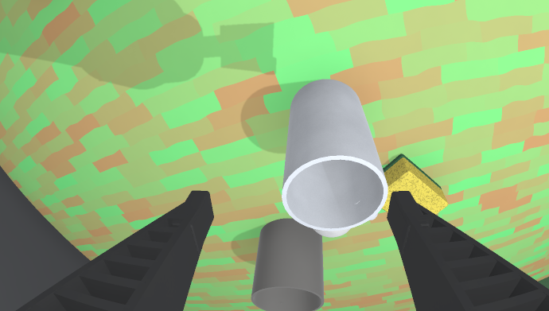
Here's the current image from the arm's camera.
I want to know how far the sponge at column 414, row 182 is from the mug at column 329, row 137. Use inches. Reply in plain English.
Straight-line distance, the sponge at column 414, row 182 to the mug at column 329, row 137: 6.1 inches.
If I'm looking through this camera, how far away is the mug at column 329, row 137 (inches)? Answer in a sentence.
The depth of the mug at column 329, row 137 is 6.9 inches.
Tell me how far into the scene the sponge at column 414, row 182 sits, measured from the camera. Use inches. Answer in a sentence.
From where the picture was taken, the sponge at column 414, row 182 is about 10.7 inches away.
Let me know the depth of point column 379, row 185. Use inches. Answer in a sentence.
Judging by eye, point column 379, row 185 is 7.3 inches from the camera.
Work out how far point column 453, row 212 is from point column 25, row 254. Use inches. Answer in a sentence.
The direct distance between point column 453, row 212 and point column 25, row 254 works out to 29.8 inches.
Find the real distance, not the image one, between point column 269, row 119 and point column 280, row 48. Use inches. Answer in a sentence.
From point column 269, row 119 to point column 280, row 48 it is 2.9 inches.
What's the distance to point column 269, row 119 from the camera position (inches)? Answer in a sentence.
Point column 269, row 119 has a depth from the camera of 11.1 inches.
